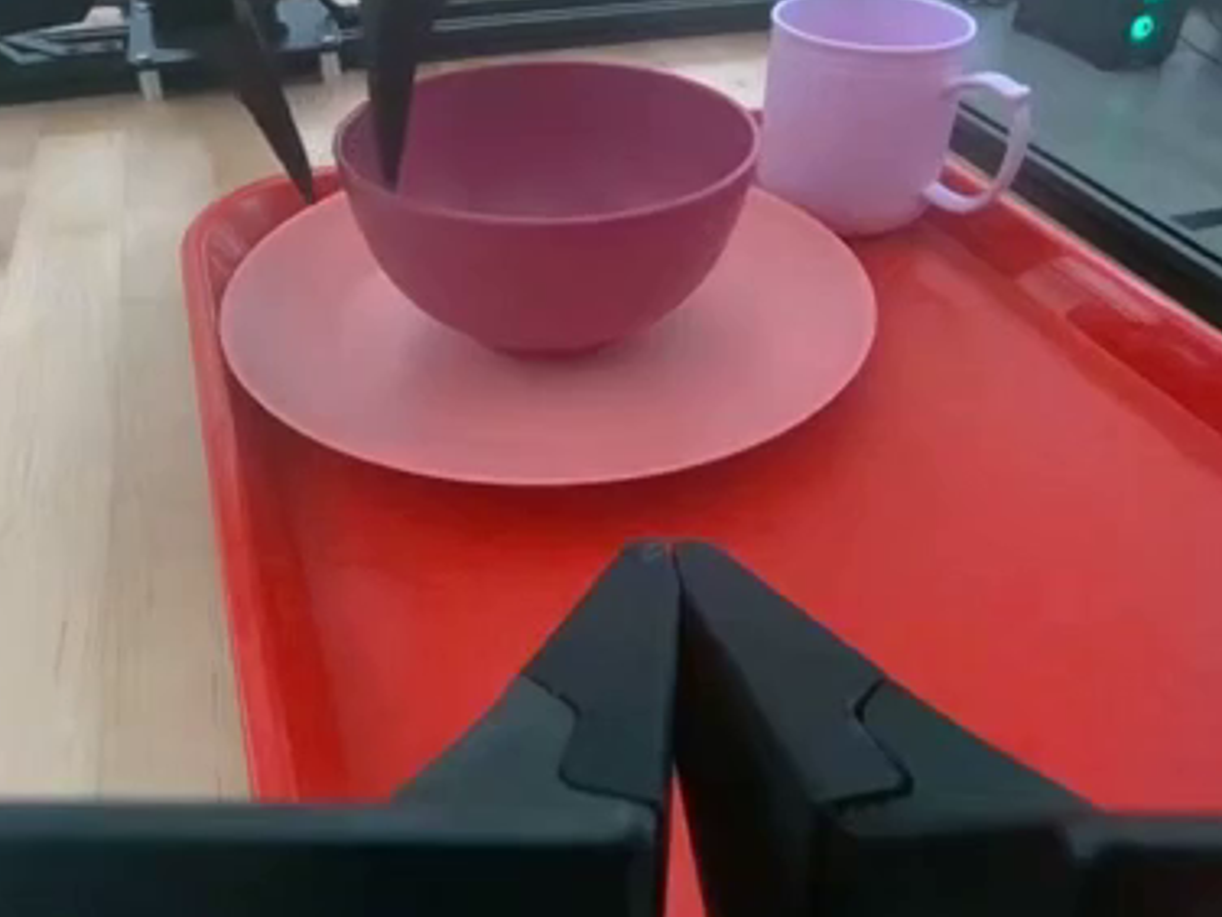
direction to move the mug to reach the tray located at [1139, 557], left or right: right
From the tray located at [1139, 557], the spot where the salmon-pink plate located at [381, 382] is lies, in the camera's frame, 9.7in left, 2.2in up and 2.6in forward.
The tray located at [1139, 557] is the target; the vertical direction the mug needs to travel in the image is down.
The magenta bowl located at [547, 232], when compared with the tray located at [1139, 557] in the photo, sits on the left.
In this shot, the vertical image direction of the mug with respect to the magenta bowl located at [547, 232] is up.
